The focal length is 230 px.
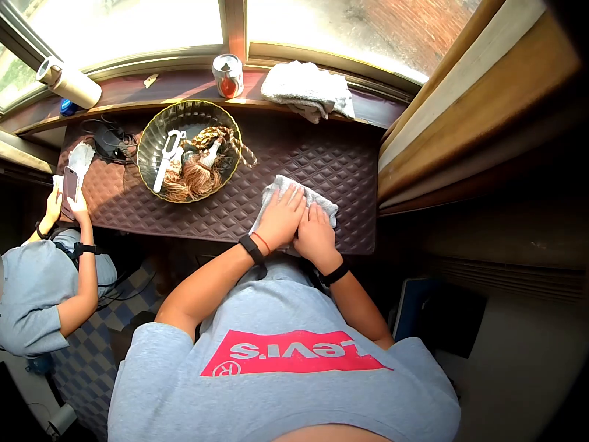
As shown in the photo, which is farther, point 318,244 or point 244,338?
point 318,244

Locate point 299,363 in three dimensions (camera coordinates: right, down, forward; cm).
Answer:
(1.0, 17.2, 23.4)

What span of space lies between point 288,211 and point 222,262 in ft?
0.605

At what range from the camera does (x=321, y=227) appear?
20.00 inches

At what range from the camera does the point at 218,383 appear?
7.31 inches

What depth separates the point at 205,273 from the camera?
384mm

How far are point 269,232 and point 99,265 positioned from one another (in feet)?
1.889

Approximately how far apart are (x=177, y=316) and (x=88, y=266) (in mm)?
375

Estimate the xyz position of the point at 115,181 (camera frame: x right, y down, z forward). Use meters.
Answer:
(-0.519, -0.114, 0.498)

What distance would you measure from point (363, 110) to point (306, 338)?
561mm

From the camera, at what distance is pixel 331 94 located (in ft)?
1.509

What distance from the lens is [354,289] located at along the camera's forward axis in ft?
1.445

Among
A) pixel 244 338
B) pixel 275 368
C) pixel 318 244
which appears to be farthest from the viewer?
pixel 318 244

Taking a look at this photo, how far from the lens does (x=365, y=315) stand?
0.421 meters

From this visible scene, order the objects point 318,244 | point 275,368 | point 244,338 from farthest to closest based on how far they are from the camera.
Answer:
1. point 318,244
2. point 244,338
3. point 275,368

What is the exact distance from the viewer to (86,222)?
17.14 inches

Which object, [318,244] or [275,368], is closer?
[275,368]

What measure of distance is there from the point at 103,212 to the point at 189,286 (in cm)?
40.8

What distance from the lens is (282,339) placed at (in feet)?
0.951

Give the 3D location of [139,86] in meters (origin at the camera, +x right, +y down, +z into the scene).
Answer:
(-0.421, -0.377, 0.431)

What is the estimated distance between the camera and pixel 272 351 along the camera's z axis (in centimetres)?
25.5

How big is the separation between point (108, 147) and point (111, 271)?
0.416 meters
